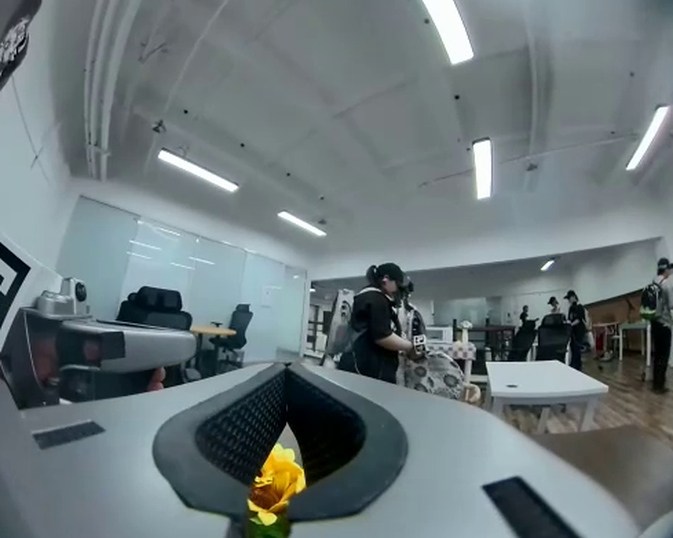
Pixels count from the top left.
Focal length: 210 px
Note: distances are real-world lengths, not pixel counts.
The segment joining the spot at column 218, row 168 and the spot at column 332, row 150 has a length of 6.6 feet.
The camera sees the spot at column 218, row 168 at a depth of 10.0 feet.
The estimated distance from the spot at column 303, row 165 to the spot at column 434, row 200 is 8.8 feet.
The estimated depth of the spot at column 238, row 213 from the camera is 12.5 feet.
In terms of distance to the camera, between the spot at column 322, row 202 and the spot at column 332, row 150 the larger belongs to the spot at column 322, row 202.
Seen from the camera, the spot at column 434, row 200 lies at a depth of 13.2 feet.
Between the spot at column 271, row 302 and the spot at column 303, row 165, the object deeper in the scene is the spot at column 271, row 302.
